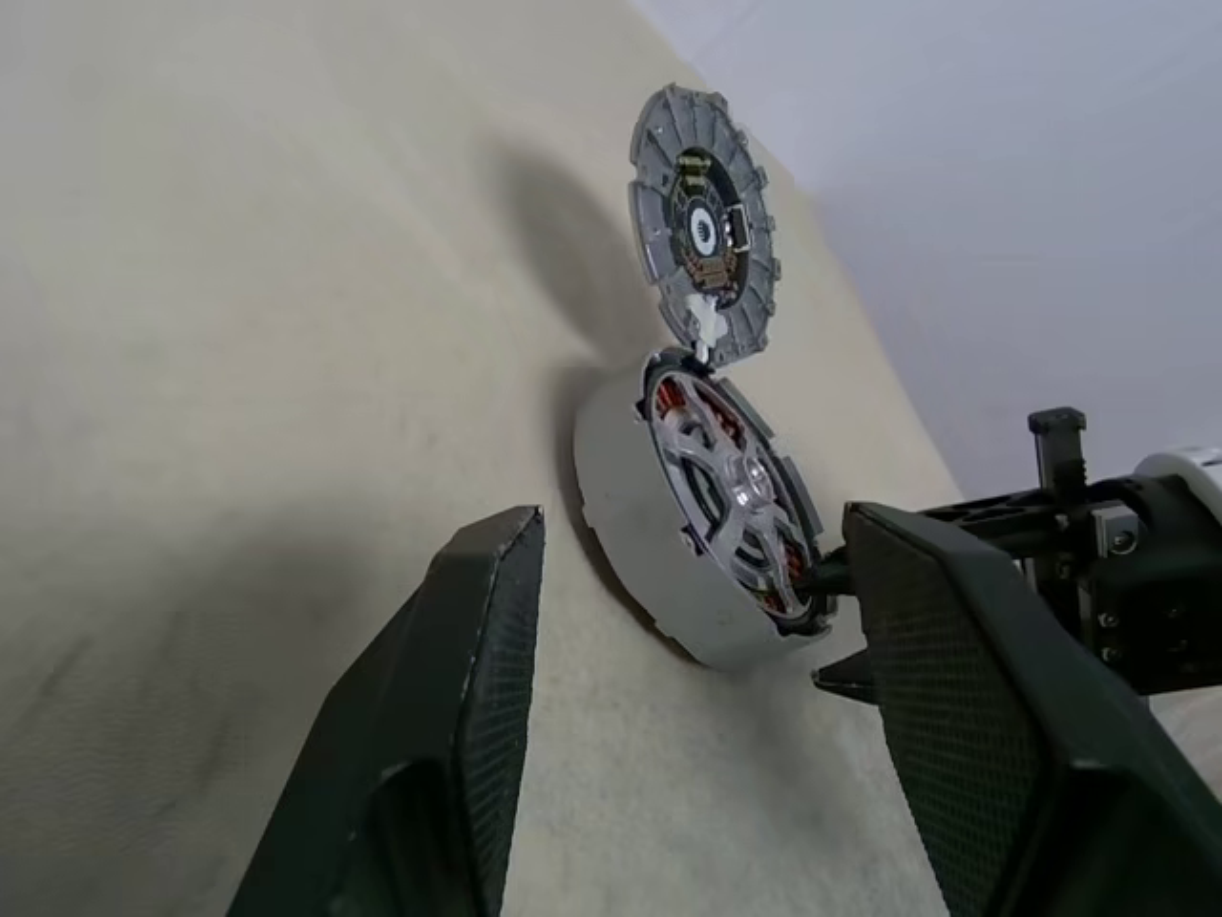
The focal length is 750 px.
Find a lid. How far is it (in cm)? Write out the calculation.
Position in the image: (701, 218)
Edge pixels: (681, 89), (727, 362)
Size in pixels = sqrt((727 - 681)^2 + (362 - 89)^2) = 277 px
Actual size ≈ 7.4 cm
Distance = focal length * actual size / size in pixels = 750 * 7.4 / 277 = 20.0 cm
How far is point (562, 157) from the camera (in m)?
0.26
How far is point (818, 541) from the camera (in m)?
0.30
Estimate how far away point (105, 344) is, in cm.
10.2
